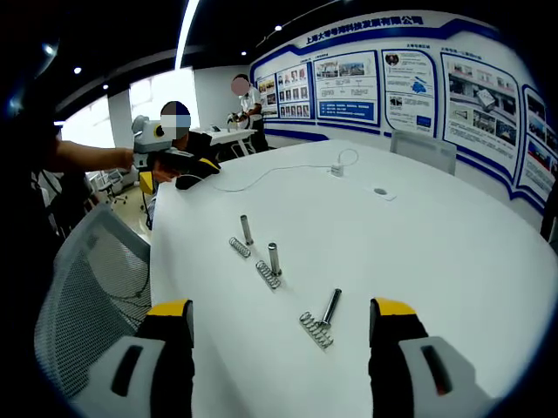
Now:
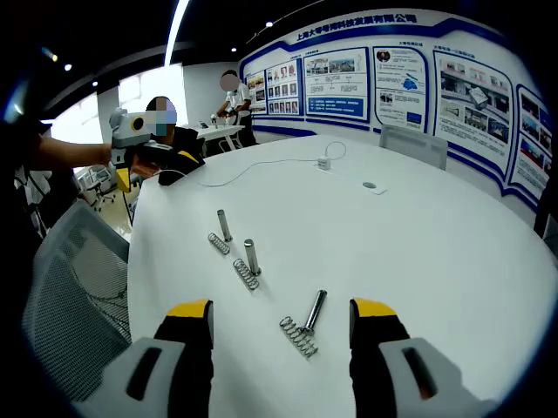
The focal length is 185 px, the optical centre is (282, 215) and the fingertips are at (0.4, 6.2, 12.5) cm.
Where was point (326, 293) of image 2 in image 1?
[340, 291]
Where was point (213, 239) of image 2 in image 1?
[234, 242]
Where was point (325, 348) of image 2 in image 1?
[340, 340]
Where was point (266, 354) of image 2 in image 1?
[286, 346]
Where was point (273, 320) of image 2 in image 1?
[293, 315]
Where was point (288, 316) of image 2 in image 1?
[307, 312]
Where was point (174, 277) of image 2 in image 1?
[197, 278]
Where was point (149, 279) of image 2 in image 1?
[170, 281]
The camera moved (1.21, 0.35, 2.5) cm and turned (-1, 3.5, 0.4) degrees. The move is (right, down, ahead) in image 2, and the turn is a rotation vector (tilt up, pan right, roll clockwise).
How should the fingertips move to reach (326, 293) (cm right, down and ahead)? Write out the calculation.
Match in image 1: (340, 291)
Lens distortion: small
Corrected for the turn = (340, 291) rotated by (1, -3.5, -0.4) degrees = (328, 286)
Parallax in y = 286 − 293 = -7 px, too small to triangulate
Depth by eye ≈ 20.5 cm
Right of the camera ≈ 5.3 cm
Down from the camera ≈ 9.5 cm
Offset = (right, down, depth) − fingertips = (5.3, 9.5, 20.5) − (0.4, 6.2, 12.5) = (4.9, 3.3, 8.0) cm
If I closed now, would that point be between the fingertips? no
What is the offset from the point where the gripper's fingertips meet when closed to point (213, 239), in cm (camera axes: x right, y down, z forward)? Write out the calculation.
Match in image 1: (234, 242)
Lens distortion: too large to triangulate
Depth by eye ≈ 29.9 cm
Right of the camera ≈ -11.9 cm
Down from the camera ≈ 4.0 cm
Offset = (right, down, depth) − fingertips = (-11.9, 4.0, 29.9) − (0.4, 6.2, 12.5) = (-12.3, -2.2, 17.4) cm
If I closed now, would that point be between the fingertips? no
